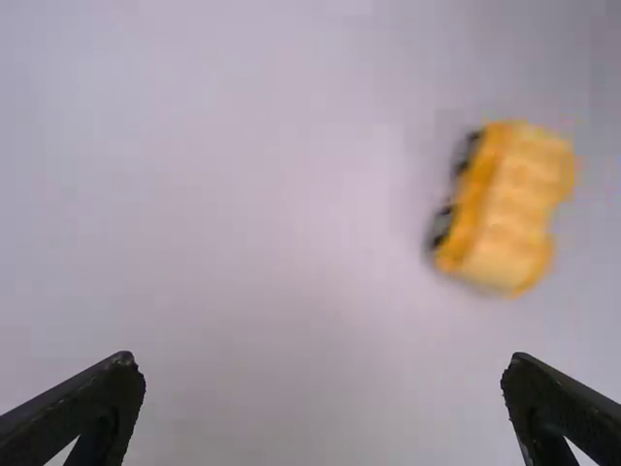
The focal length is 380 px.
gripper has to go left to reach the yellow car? no
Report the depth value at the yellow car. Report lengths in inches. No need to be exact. 8 inches
